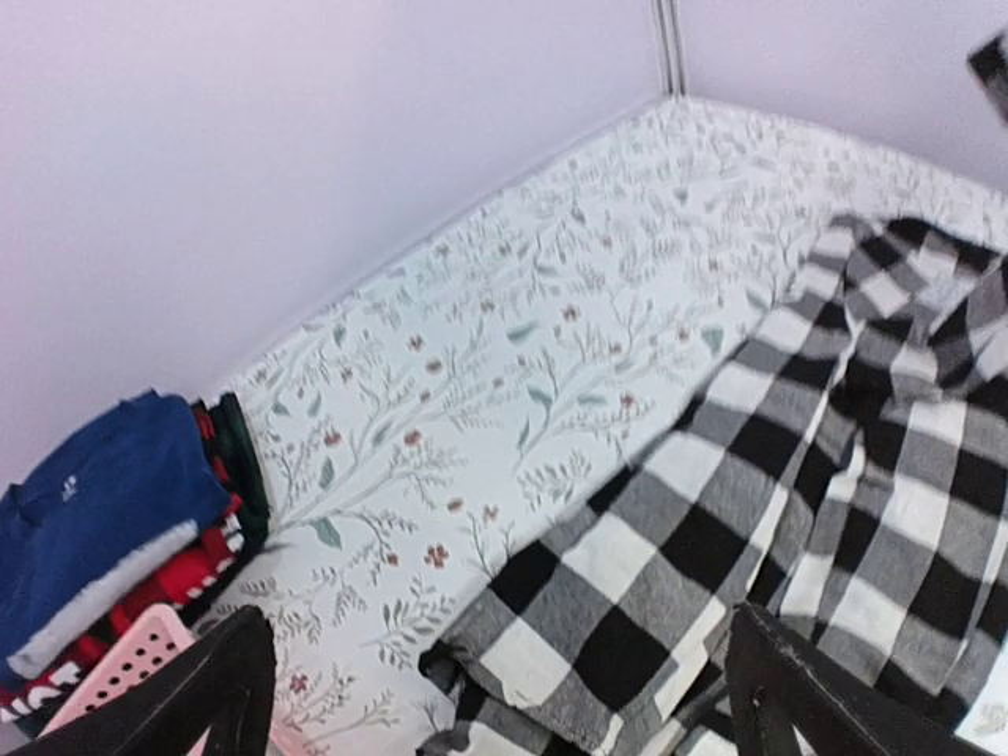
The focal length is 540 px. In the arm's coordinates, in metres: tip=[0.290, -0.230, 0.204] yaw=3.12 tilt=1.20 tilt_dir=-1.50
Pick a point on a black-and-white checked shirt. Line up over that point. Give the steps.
Black-and-white checked shirt: at (824, 487)
Spot straight below the gripper: (581, 719)
Error right in the image ≈ 0.160 m
Error up in the image ≈ 0.115 m
Image right, in the arm's axes = (cos(yaw), sin(yaw)) = (cos(3.12), sin(3.12)) = (-1.000, 0.022)
Image up, in the arm's axes = (-sin(yaw), cos(yaw)) = (-0.022, -1.000)
Move = error right * image right + error up * image up = 0.160 * (-1.000, 0.022) + 0.115 * (-0.022, -1.000) = (-0.163, -0.111) m
Goal = tip + move = (0.290, -0.230) + (-0.163, -0.111) = (0.127, -0.341) m
Length of the move = sqrt((-0.163)^2 + (-0.111)^2) = 0.197 m
Lined up before moving (within 0.02 m)? 0.197 >= 0.02, so no
